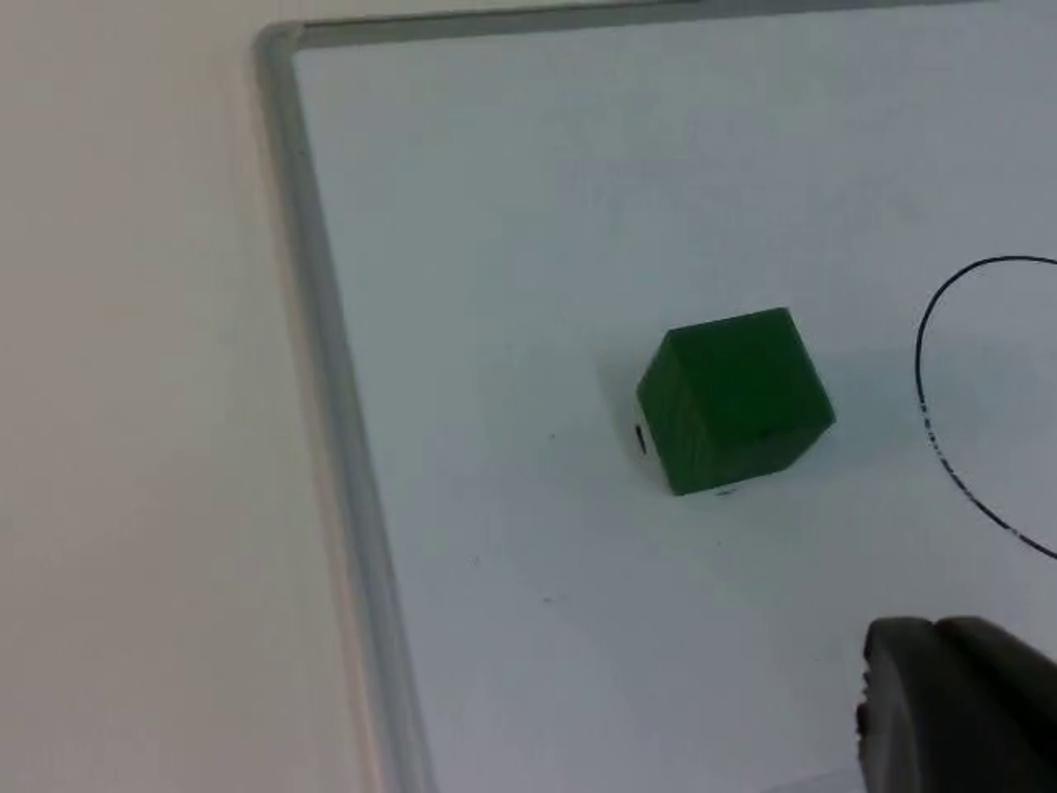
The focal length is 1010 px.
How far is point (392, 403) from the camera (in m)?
0.396
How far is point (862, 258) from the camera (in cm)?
47.1
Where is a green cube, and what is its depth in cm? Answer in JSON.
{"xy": [730, 403], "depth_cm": 35.6}
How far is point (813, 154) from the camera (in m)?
0.498
